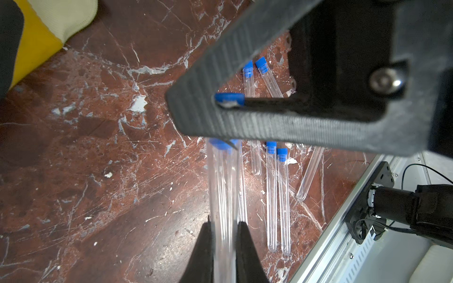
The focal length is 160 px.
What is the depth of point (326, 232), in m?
0.31
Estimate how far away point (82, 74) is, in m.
0.16
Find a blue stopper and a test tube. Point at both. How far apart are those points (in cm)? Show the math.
Blue stopper: pixel (262, 63), depth ≈ 24.2 cm
Test tube: pixel (282, 151), depth ≈ 25.2 cm
Gap across the image ≈ 13.1 cm
Depth gap = 25.2 - 24.2 = 1.0 cm
Total distance = √(gap across the image² + depth gap²) = √(13.1² + 1.0²) = 13.1 cm
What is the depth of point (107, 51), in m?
0.17
